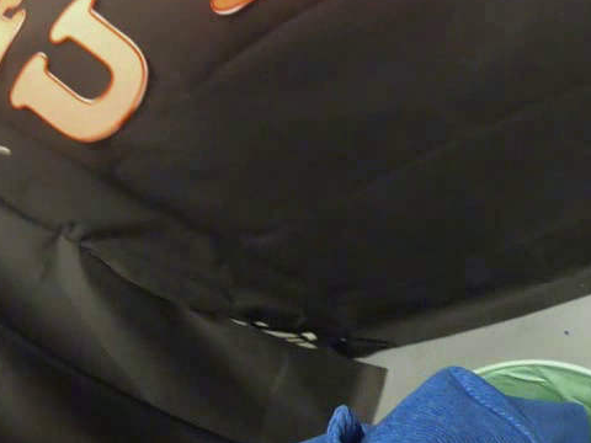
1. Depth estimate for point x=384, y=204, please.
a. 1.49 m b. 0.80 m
b
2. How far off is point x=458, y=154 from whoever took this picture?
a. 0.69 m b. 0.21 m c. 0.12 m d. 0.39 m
a
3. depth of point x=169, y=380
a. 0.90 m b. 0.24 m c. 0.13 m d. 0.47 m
a
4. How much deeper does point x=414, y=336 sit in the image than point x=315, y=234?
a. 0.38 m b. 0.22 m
b
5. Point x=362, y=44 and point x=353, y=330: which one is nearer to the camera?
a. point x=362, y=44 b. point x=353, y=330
a
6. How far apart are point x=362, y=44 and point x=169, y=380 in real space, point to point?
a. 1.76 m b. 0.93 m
b
